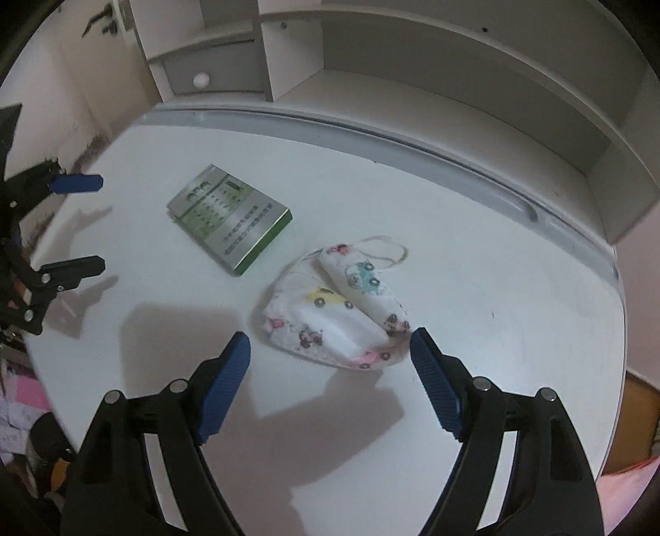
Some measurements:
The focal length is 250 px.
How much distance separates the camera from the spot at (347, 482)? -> 4.2 inches
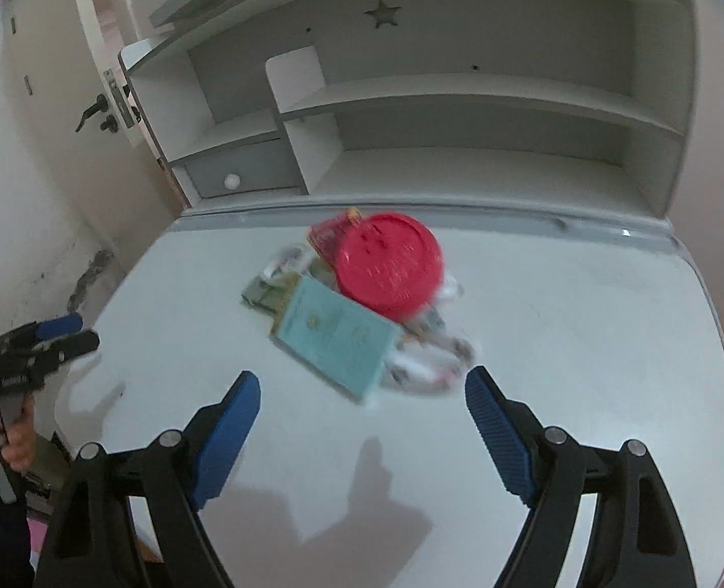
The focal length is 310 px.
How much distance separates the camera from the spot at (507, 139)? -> 15.3 inches
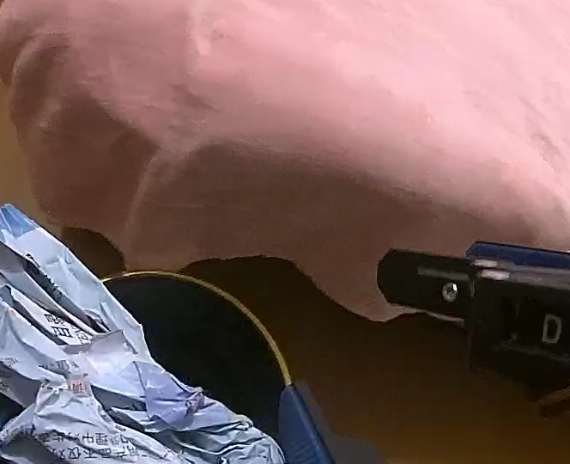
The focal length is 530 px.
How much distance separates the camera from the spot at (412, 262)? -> 6.6 inches
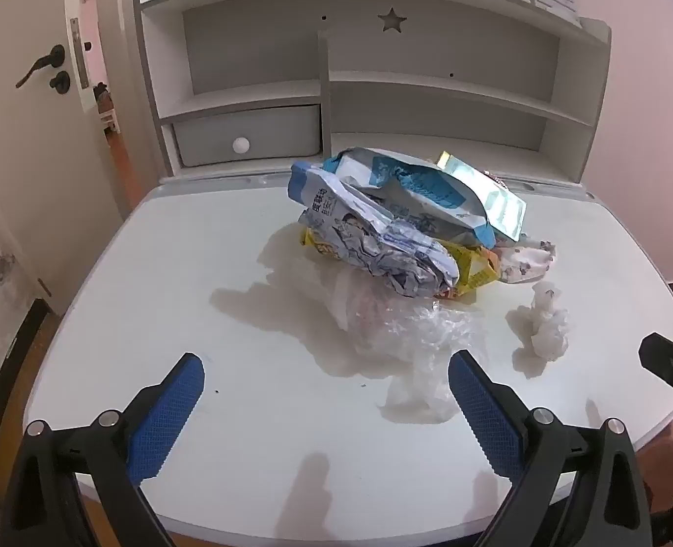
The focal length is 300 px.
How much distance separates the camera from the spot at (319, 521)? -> 4.9 inches
